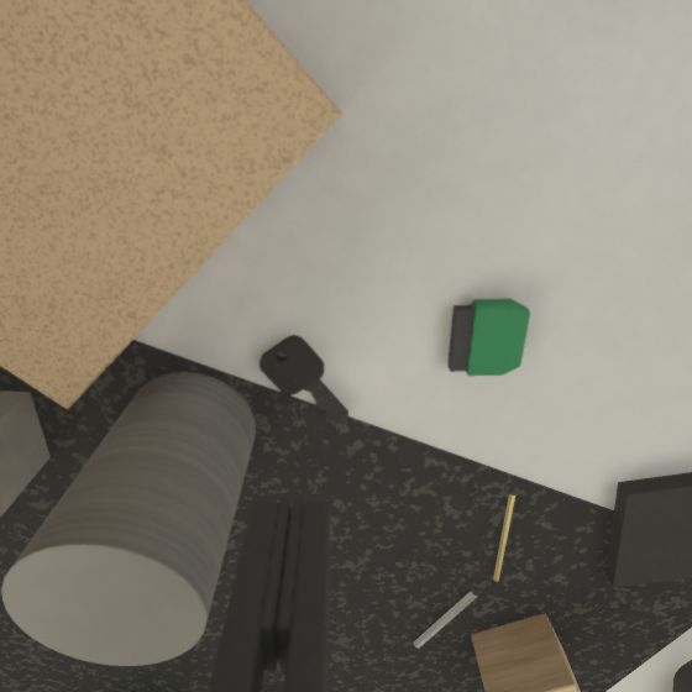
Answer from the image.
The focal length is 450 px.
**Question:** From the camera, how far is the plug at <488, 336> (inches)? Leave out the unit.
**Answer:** 7

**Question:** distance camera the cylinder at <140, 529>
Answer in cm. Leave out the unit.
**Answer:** 12

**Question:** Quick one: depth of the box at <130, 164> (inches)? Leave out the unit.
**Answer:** 5

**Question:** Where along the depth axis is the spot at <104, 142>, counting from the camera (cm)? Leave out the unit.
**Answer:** 12

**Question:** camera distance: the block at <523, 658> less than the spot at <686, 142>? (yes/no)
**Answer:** no

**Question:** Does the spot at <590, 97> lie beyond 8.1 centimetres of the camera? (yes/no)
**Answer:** yes

